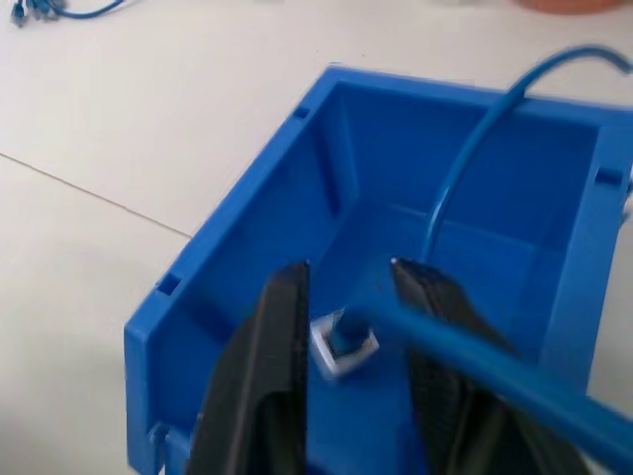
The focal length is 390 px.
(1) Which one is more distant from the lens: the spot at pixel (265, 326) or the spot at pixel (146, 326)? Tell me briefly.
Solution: The spot at pixel (146, 326) lies farther out.
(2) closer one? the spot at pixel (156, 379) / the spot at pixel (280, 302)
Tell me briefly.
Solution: That's the spot at pixel (280, 302).
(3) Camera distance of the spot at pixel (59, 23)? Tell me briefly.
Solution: Depth: 18.2 inches.
